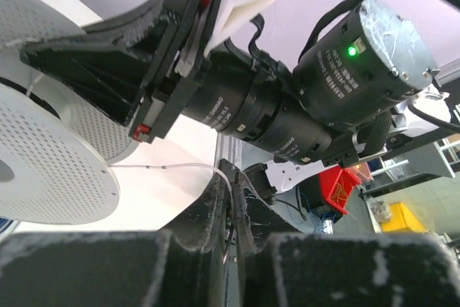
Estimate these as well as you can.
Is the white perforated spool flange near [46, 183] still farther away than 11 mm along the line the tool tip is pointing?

yep

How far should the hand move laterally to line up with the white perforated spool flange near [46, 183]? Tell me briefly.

Close to 127 mm left.

